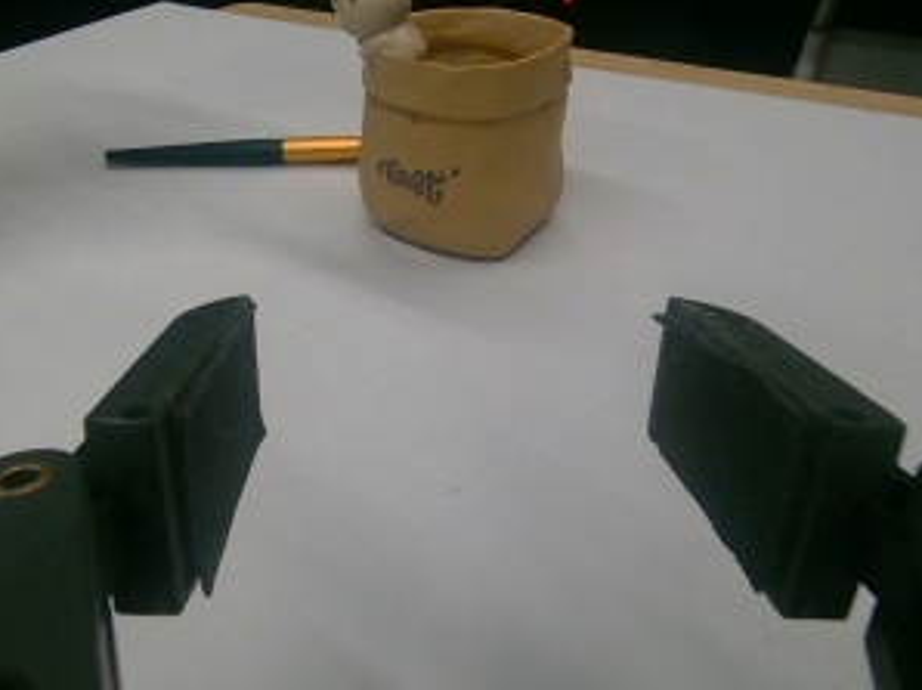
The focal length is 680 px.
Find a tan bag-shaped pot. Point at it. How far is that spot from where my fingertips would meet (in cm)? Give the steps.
Where the fingertips would meet: pixel (451, 357), depth ≈ 11.2 cm
Tan bag-shaped pot: pixel (459, 159), depth ≈ 24.0 cm
Forward = object depth - fingertip depth = 24.0 - 11.2 = 12.8 cm
Right of the fingertips ≈ 1.3 cm
Down from the fingertips ≈ -6.3 cm
Straight-line distance = √(forward² + right² + down²) = √(12.8² + 1.3² + (-6.3)²) = 14.3 cm
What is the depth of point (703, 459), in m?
0.089
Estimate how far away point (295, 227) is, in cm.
29.8
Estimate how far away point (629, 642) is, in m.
0.146
